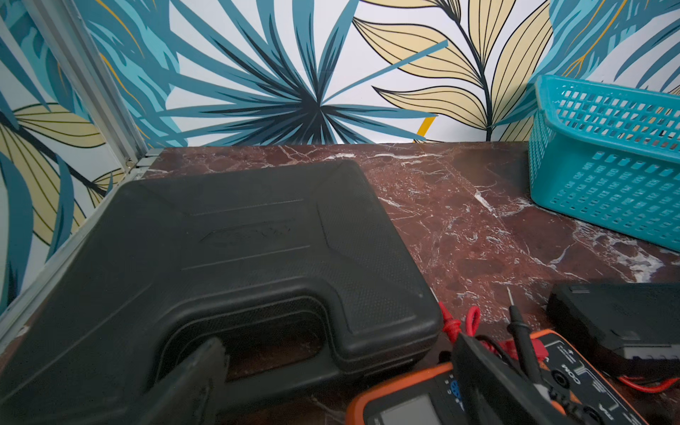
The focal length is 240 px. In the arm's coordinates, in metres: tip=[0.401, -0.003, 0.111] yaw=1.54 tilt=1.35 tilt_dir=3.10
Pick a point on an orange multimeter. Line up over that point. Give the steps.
Orange multimeter: pixel (421, 399)
Going straight down, the gripper lands at: (329, 414)
Gap right in the picture ≈ 0.049 m
Gap up in the picture ≈ -0.002 m
Picture right, in the arm's axes = (cos(yaw), sin(yaw)) = (cos(1.54), sin(1.54)) = (0.031, 1.000)
Picture up, in the arm's axes = (-sin(yaw), cos(yaw)) = (-1.000, 0.031)
Move = gap right × picture right + gap up × picture up = 0.049 × (0.031, 1.000) + (-0.002) × (-1.000, 0.031) = (0.004, 0.049) m
New position = tip + move = (0.401, -0.003) + (0.004, 0.049) = (0.405, 0.046) m
Length of the move = √(0.004² + 0.049²) = 0.049 m
Lined up before moving (within 0.02 m)? 0.049 ≥ 0.02, so no
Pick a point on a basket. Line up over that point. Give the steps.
Basket: pixel (589, 154)
Going straight down, the gripper lands at: (329, 414)
Gap right in the picture ≈ 0.263 m
Gap up in the picture ≈ 0.187 m
Picture right, in the arm's axes = (cos(yaw), sin(yaw)) = (cos(1.54), sin(1.54)) = (0.031, 1.000)
Picture up, in the arm's axes = (-sin(yaw), cos(yaw)) = (-1.000, 0.031)
Move = gap right × picture right + gap up × picture up = 0.263 × (0.031, 1.000) + 0.187 × (-1.000, 0.031) = (-0.179, 0.269) m
New position = tip + move = (0.401, -0.003) + (-0.179, 0.269) = (0.222, 0.266) m
Length of the move = √((-0.179)² + 0.269²) = 0.323 m
Lined up before moving (within 0.02 m)? 0.323 ≥ 0.02, so no
